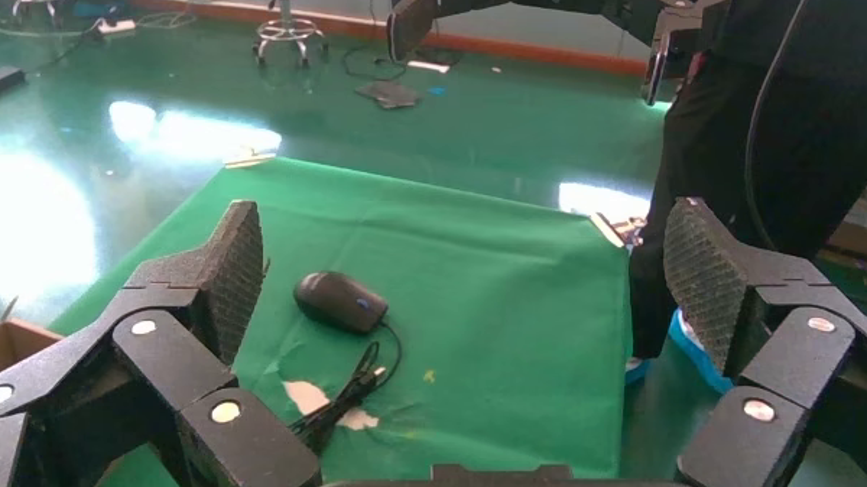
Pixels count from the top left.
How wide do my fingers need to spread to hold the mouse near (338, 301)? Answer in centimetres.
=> 5.6 cm.
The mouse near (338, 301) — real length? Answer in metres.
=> 0.107 m.
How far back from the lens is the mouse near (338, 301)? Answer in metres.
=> 0.669 m.
